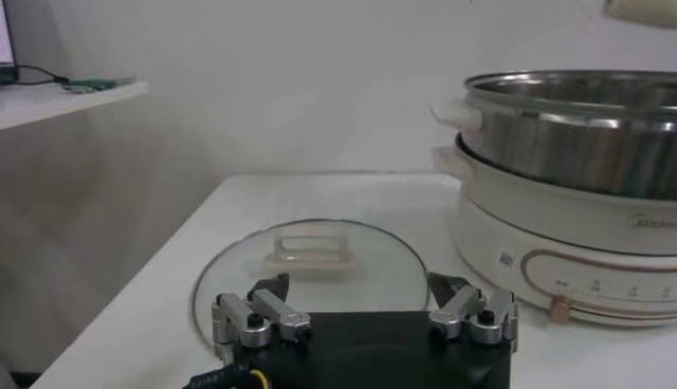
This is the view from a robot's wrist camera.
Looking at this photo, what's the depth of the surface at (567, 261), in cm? Maybe 32.7 centimeters.
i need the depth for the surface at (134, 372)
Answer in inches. I'd say 12.7 inches.
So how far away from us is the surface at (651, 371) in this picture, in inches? Roughly 12.1 inches from the viewpoint.
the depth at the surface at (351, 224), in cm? Close to 55.1 centimeters.
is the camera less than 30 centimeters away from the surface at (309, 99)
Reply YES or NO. NO
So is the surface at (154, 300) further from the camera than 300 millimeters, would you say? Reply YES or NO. YES
